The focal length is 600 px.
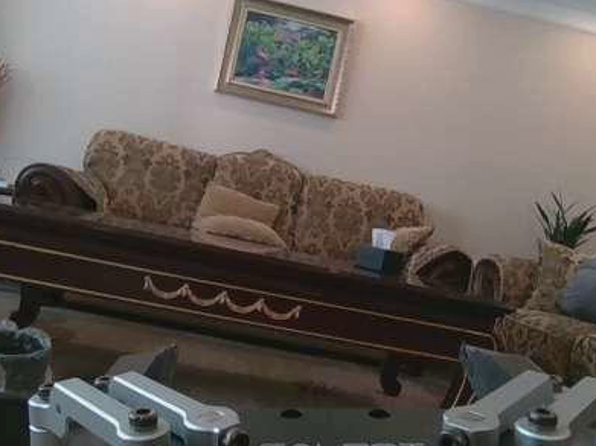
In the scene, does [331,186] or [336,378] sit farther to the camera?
[331,186]

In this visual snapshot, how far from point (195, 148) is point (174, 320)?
1435mm

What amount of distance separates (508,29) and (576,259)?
2.063 m

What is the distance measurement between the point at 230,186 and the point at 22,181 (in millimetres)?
1182

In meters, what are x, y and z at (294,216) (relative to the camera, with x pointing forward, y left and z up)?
(3.625, 0.019, 0.037)

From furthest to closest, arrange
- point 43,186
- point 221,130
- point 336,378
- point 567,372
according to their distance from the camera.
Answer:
point 221,130
point 43,186
point 336,378
point 567,372

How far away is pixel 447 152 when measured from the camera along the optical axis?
402.4 centimetres

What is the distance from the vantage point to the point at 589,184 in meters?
4.124

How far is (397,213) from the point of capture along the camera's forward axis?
3663 millimetres

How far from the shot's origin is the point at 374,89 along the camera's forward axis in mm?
3979

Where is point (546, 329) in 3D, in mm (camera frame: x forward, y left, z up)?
(2216, -920, -396)

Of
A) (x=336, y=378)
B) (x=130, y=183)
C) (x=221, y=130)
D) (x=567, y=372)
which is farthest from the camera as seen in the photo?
(x=221, y=130)

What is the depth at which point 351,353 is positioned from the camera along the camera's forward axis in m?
2.906

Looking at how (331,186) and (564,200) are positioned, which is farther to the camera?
(564,200)

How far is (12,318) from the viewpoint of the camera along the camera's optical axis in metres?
2.282

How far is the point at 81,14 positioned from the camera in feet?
12.438

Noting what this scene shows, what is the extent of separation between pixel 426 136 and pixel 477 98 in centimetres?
44.8

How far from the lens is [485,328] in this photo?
1812 mm

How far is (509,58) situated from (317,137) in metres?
1.436

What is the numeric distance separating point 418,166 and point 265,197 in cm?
109.9

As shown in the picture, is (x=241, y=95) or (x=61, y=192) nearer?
(x=61, y=192)

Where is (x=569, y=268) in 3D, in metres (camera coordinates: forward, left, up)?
(2.643, -1.198, -0.202)

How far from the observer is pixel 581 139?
4.122 meters
